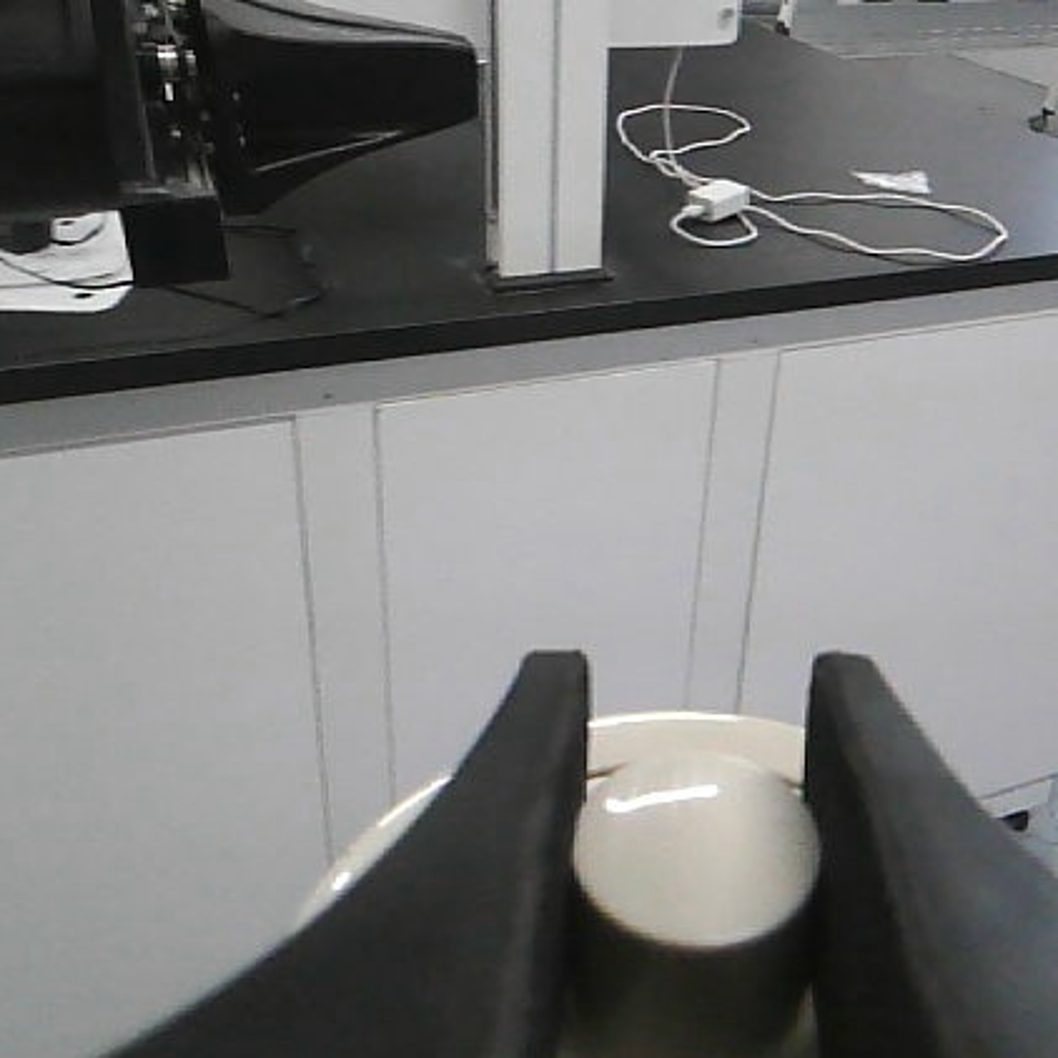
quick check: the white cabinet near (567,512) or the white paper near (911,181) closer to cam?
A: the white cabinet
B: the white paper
A
